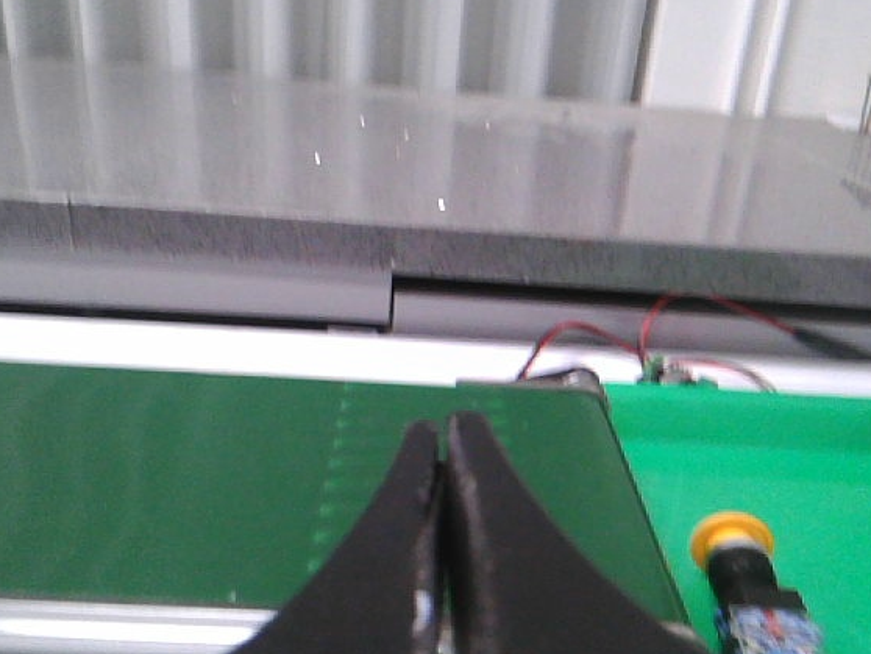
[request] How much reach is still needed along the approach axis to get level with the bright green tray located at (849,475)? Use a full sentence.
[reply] The approach-axis offset between the TCP and the bright green tray located at (849,475) is 0.291 meters.
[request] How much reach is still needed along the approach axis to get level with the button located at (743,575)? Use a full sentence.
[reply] The approach-axis offset between the TCP and the button located at (743,575) is 0.176 meters.
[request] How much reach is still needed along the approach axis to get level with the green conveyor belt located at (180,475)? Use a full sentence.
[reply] The approach-axis offset between the TCP and the green conveyor belt located at (180,475) is 0.165 meters.
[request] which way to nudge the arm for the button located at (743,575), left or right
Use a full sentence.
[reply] To grasp the button located at (743,575), the jaws have to slide right.
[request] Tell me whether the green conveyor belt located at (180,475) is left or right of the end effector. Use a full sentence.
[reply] The green conveyor belt located at (180,475) is positioned to the gripper's left.
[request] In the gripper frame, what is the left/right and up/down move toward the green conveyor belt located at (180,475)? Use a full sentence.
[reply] To line the gripper up with the green conveyor belt located at (180,475) in its own frame, it should move 0.109 meters to the left and 0.118 meters down.
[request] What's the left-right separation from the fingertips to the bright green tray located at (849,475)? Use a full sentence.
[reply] Relative to the jaws, the side-to-side position of the bright green tray located at (849,475) is 0.238 meters to the right.
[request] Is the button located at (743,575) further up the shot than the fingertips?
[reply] No.
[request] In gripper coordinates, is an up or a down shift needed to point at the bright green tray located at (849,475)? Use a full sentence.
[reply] For pointing at the bright green tray located at (849,475), the required vertical shift in the gripper's own frame is down.
